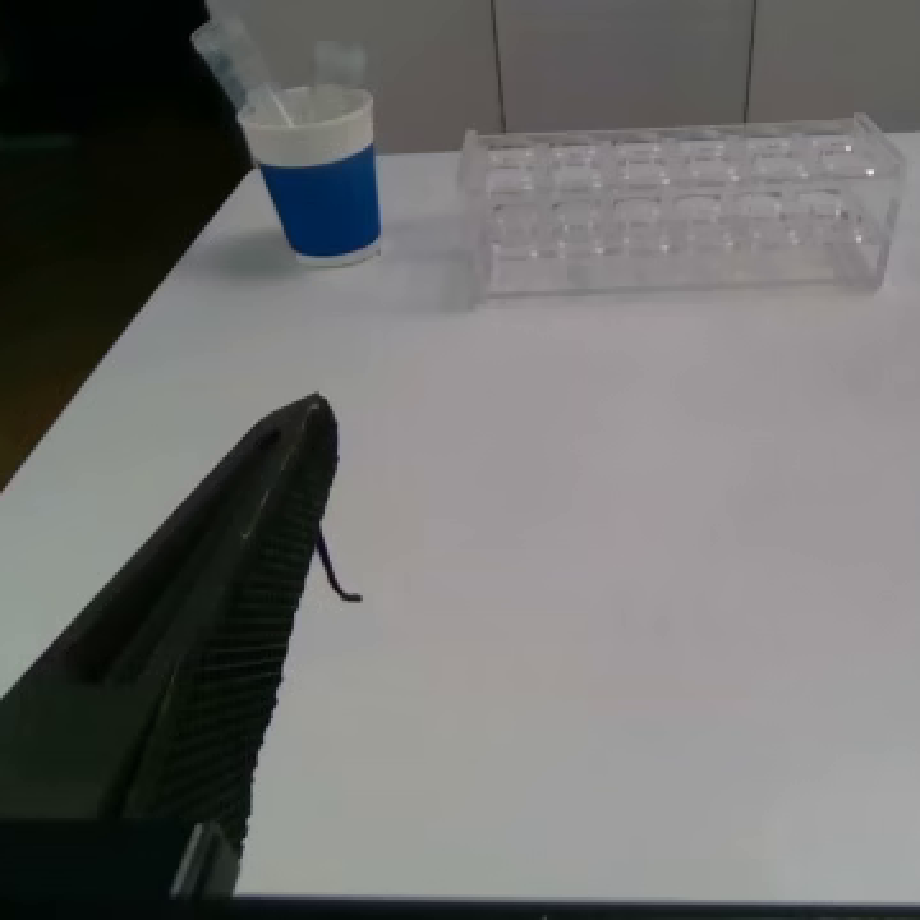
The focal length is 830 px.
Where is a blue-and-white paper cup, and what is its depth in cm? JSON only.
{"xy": [318, 162], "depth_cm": 47.2}
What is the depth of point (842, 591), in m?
0.309
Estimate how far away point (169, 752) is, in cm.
6.9
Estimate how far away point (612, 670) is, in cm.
28.8
